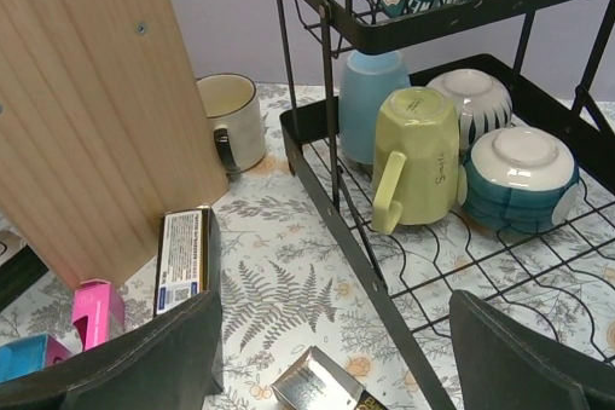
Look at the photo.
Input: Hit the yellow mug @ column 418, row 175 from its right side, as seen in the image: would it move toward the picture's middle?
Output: yes
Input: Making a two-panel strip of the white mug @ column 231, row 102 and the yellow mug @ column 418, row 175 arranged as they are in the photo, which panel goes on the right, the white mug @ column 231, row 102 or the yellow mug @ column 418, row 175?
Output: the yellow mug
